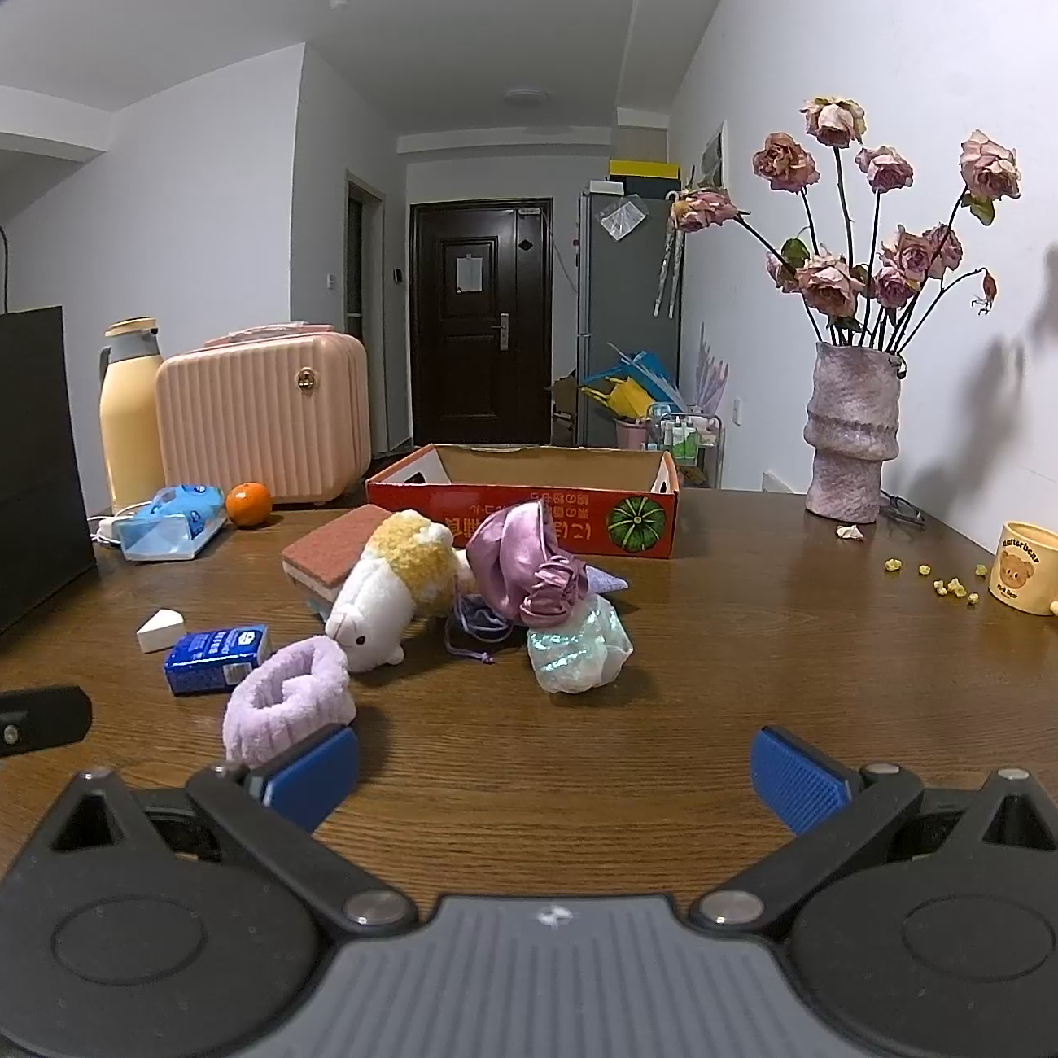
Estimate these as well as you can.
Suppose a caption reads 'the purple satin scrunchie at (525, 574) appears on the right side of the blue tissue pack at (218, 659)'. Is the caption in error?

no

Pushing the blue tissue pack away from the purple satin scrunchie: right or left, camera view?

left

